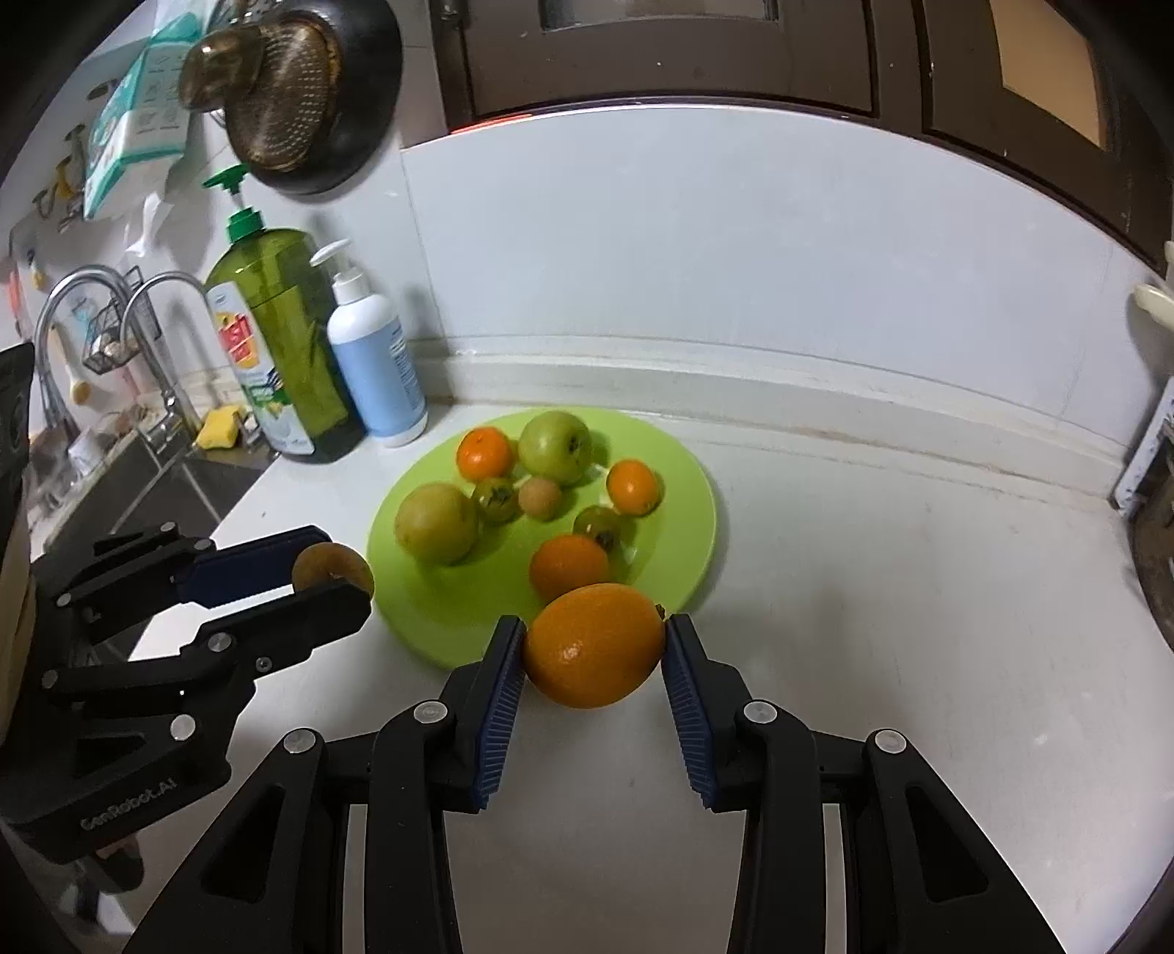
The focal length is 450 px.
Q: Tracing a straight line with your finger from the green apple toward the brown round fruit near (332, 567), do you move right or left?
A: left
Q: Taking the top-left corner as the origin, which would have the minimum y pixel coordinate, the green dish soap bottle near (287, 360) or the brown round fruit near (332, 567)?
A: the green dish soap bottle
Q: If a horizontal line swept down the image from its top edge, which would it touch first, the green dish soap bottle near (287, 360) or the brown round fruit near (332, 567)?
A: the green dish soap bottle
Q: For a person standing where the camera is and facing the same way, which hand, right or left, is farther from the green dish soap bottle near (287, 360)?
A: right
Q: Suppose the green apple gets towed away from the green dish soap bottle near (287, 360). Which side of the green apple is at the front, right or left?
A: right
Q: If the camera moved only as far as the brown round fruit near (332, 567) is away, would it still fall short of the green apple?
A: yes
